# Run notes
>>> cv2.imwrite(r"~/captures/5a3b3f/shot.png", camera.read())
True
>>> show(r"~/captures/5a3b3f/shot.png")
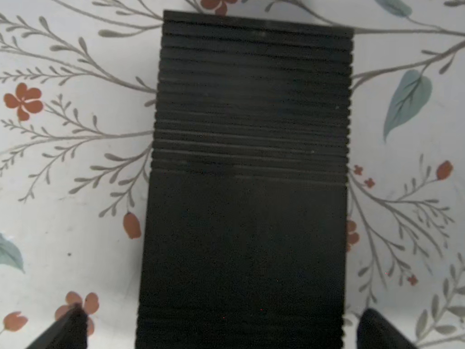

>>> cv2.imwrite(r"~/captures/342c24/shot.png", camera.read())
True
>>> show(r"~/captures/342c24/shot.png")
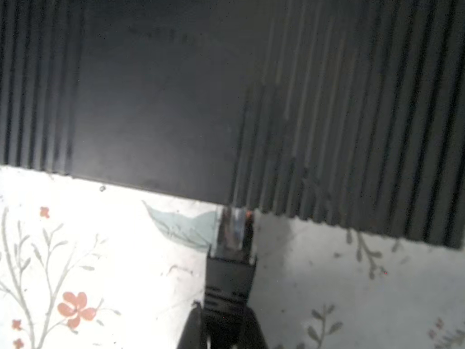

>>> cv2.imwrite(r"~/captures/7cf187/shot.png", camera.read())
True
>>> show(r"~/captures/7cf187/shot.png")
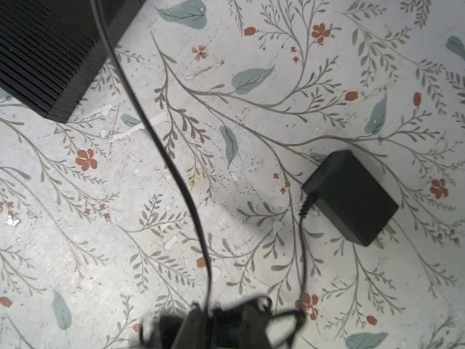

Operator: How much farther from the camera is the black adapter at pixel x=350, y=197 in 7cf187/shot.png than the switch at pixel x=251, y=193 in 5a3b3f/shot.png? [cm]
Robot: 8.6
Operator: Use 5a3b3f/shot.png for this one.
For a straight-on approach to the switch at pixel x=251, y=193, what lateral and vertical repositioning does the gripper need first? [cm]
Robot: 1.1 right; 2.8 up
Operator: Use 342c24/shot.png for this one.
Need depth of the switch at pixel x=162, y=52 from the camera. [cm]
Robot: 7.2
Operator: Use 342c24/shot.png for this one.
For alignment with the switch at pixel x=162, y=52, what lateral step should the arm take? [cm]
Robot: 1.3 left
